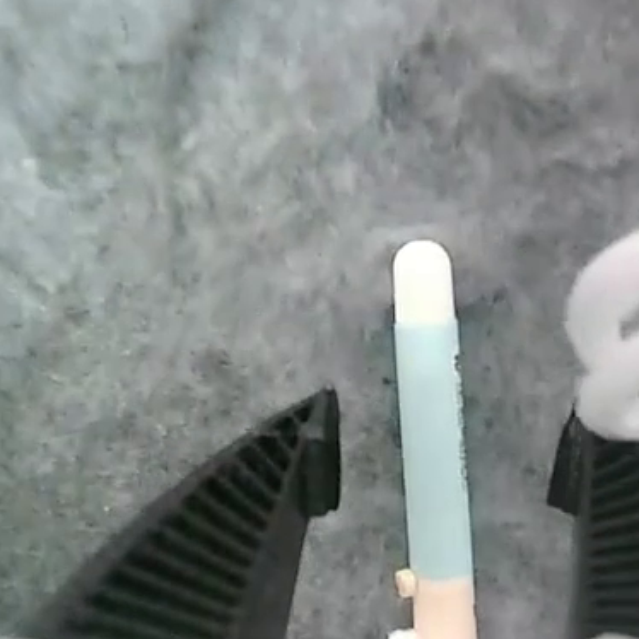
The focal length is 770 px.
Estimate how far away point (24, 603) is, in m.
0.152
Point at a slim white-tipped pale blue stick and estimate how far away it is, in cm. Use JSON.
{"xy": [436, 580], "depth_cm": 14.6}
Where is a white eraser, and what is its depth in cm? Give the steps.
Position in the image: (421, 263)
Edges: (423, 241), (423, 323)
Size in the image = 323 - 241 = 82 px
Real size ≈ 1.6 cm
Distance = focal length * real size / size in the image = 770 * 1.6 / 82 = 15.0 cm
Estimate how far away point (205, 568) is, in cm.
9.4
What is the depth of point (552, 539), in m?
0.153
